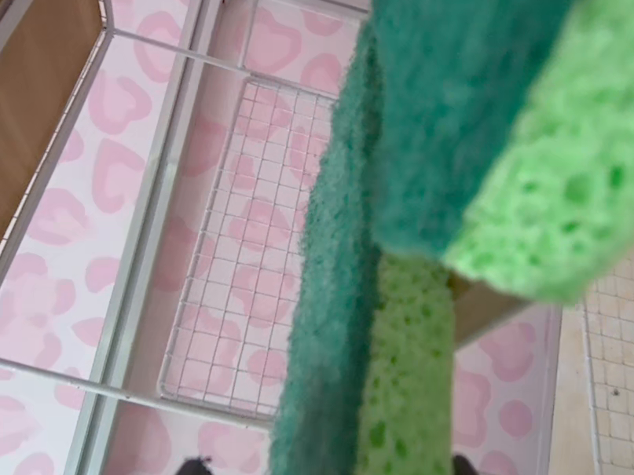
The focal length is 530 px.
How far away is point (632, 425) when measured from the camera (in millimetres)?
382

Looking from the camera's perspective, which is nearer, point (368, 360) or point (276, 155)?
point (368, 360)

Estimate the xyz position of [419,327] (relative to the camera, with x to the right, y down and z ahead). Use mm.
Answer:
(16, 13, 82)

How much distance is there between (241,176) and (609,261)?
51.8 centimetres

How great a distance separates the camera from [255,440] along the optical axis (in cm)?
52.9

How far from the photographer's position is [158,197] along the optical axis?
504 millimetres

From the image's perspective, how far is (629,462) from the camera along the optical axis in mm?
380

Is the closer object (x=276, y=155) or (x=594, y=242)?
(x=594, y=242)

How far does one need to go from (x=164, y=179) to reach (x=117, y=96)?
0.11 meters

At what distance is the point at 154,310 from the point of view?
20.61 inches

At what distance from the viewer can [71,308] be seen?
1.694ft

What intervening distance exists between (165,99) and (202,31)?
77 mm

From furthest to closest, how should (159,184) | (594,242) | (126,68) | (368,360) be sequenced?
(126,68), (159,184), (368,360), (594,242)

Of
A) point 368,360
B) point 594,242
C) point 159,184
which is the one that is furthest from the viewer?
point 159,184

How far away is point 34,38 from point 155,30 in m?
0.33

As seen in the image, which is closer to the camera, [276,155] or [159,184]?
[159,184]

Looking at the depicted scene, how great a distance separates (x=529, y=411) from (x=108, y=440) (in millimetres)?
411

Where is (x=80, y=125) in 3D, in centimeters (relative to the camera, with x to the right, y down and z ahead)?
(-24.0, -10.9, 53.0)

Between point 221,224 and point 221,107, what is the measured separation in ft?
0.38

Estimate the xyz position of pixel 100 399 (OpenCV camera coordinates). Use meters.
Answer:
(-0.190, 0.130, 0.478)

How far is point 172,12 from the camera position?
1.798 feet

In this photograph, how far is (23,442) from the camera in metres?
0.50

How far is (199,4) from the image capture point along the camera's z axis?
0.52 meters
